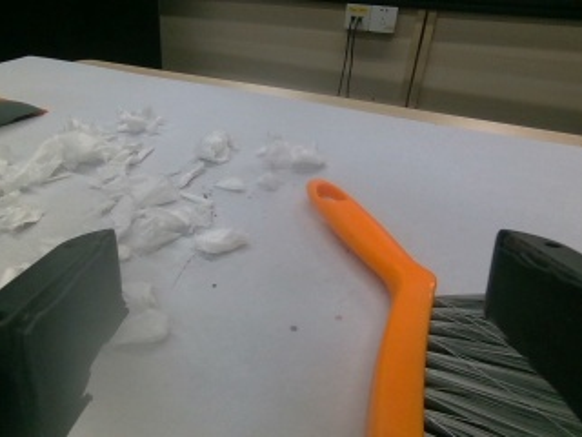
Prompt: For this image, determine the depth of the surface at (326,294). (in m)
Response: 0.196 m

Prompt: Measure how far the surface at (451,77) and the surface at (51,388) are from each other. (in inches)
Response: 60.6 in

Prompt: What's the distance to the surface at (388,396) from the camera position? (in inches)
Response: 5.7 in

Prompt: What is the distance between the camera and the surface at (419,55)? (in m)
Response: 1.381 m

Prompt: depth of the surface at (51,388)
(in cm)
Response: 5.9 cm

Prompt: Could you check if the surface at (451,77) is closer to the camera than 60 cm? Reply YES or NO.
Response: NO

